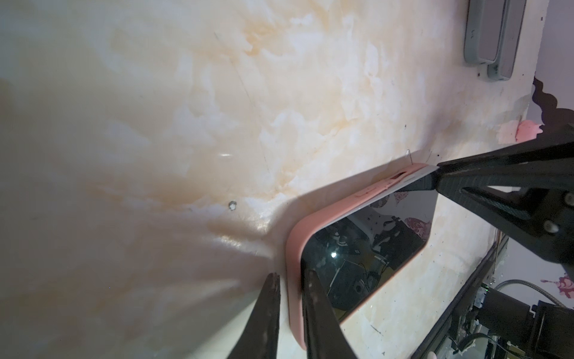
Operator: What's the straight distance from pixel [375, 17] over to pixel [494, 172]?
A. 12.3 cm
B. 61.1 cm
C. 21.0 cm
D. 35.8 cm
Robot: A
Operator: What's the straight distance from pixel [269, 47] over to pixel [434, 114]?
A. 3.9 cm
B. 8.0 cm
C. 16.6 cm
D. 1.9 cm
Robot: C
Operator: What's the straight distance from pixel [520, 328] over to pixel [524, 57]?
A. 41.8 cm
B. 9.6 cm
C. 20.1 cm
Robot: A
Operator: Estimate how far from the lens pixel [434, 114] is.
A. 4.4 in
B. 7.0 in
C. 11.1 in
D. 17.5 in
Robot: B
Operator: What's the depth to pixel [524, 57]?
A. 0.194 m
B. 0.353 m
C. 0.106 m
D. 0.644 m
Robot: B
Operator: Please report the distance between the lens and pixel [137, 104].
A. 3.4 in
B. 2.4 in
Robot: B
